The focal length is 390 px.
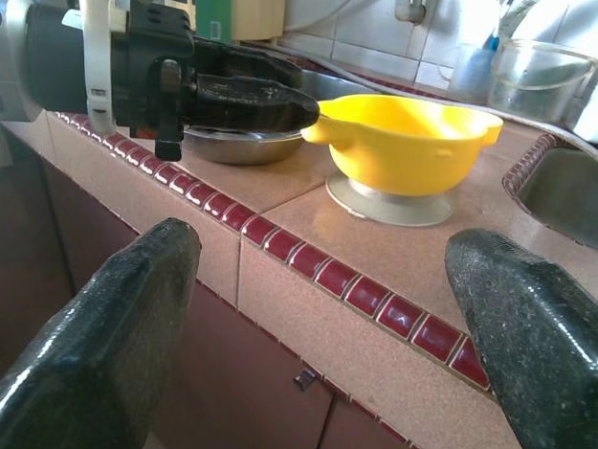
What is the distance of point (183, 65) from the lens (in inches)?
6.83

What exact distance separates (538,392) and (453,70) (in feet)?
2.15

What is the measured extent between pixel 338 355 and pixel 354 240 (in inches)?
2.73

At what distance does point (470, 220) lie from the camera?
28.3 cm

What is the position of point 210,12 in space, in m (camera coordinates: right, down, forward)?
(-0.148, -0.352, 0.628)

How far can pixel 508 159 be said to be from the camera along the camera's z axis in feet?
1.34

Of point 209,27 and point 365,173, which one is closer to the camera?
point 365,173

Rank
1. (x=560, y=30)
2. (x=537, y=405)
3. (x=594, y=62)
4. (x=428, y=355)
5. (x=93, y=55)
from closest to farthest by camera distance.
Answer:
1. (x=537, y=405)
2. (x=93, y=55)
3. (x=428, y=355)
4. (x=594, y=62)
5. (x=560, y=30)

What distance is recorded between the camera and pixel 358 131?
9.31 inches

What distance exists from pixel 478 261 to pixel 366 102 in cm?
25.1

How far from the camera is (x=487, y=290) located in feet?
0.26

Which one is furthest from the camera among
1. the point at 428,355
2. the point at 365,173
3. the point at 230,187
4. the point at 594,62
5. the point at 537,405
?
the point at 594,62

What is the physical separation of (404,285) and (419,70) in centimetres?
60.8

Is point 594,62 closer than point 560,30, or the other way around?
point 594,62

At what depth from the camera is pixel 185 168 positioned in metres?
0.30

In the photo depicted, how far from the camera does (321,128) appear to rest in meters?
0.24

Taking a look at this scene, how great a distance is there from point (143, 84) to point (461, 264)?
15.4 centimetres

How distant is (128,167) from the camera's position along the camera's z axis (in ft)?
1.02

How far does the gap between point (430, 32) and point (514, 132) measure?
280 mm

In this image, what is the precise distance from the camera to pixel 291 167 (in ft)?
1.06

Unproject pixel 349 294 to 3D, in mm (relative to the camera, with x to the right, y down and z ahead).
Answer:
(27, 37, 204)

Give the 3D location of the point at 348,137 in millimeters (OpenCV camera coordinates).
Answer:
(31, -55, 241)

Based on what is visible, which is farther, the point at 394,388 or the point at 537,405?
the point at 394,388
